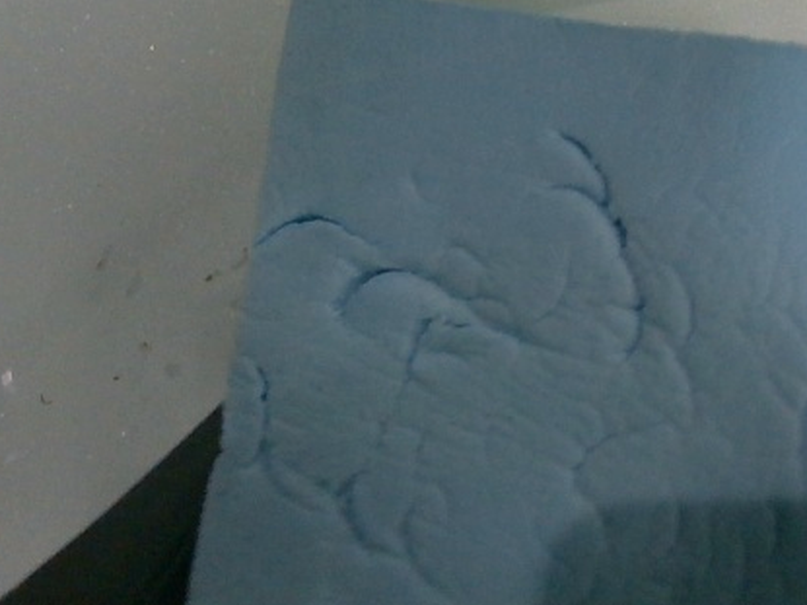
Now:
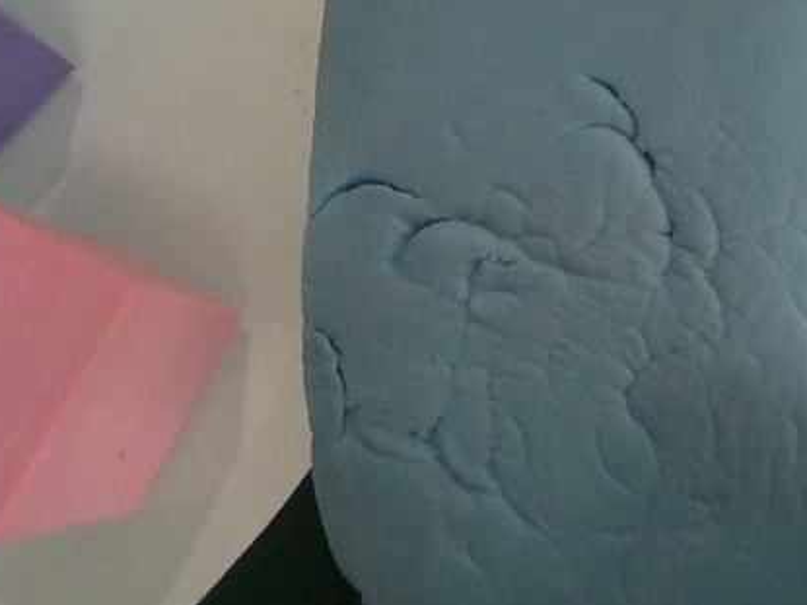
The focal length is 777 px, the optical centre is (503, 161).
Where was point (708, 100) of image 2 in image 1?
moved
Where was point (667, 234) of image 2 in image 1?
moved
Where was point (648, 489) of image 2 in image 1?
moved
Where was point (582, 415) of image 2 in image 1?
moved
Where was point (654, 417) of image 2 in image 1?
moved
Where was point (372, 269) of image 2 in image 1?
moved
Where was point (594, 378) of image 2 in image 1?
moved
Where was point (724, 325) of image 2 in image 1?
moved
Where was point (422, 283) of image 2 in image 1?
moved
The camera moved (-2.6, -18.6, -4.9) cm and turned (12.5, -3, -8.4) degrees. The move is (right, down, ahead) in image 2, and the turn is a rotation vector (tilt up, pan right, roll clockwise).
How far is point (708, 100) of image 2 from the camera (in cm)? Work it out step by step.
Same point in image 1: it moved, so can't triangulate
Depth: about 6.3 cm
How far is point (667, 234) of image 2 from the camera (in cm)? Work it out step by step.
Same point in image 1: it moved, so can't triangulate
Depth: about 6.2 cm
